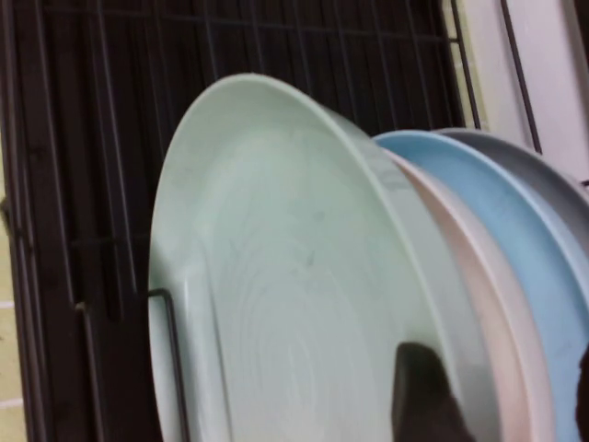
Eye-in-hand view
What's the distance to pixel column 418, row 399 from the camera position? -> Approx. 9.2 centimetres
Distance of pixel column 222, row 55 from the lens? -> Approx. 33.1 centimetres
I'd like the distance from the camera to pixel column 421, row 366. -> Approx. 10.2 centimetres
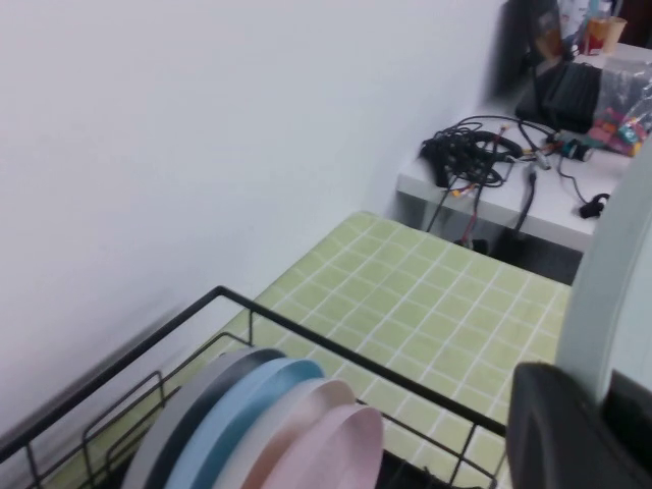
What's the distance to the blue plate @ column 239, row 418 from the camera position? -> Approx. 40.5 centimetres
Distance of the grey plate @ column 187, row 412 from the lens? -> Approx. 41.0 centimetres
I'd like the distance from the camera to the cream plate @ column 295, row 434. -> Approx. 42.1 centimetres
